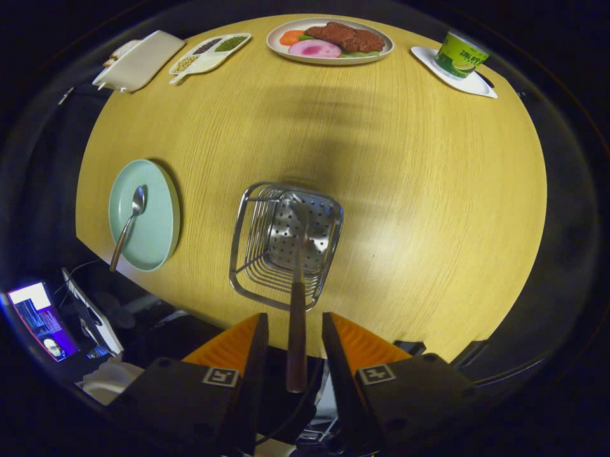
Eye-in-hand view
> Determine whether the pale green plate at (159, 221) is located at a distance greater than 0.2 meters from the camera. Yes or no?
Yes.
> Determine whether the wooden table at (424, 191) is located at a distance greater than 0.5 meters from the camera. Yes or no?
No.
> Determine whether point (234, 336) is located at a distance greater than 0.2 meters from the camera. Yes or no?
No.
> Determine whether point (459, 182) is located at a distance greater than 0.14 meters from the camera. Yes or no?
Yes.
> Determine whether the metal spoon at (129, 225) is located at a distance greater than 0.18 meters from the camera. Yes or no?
Yes.
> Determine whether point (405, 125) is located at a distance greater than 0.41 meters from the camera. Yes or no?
No.
